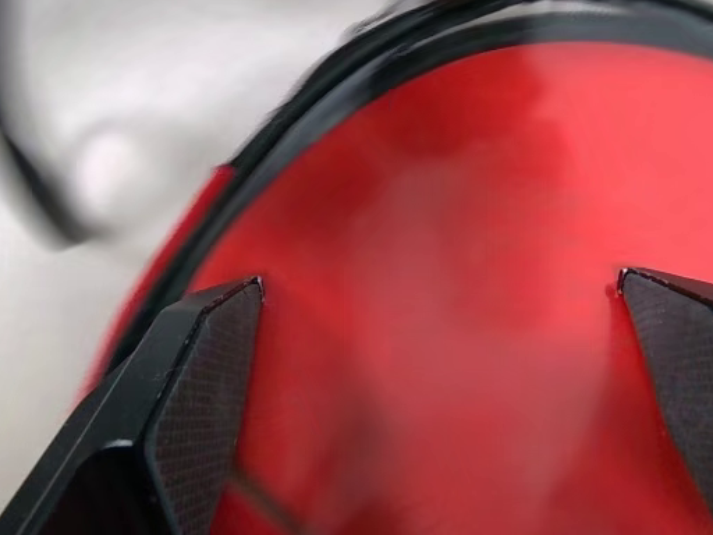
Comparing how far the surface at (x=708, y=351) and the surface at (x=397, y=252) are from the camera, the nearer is the surface at (x=708, y=351).
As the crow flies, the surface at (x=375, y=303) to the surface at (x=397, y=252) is 0.010 m.
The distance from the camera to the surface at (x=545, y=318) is 0.098 m.
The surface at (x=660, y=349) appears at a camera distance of 0.089 m.
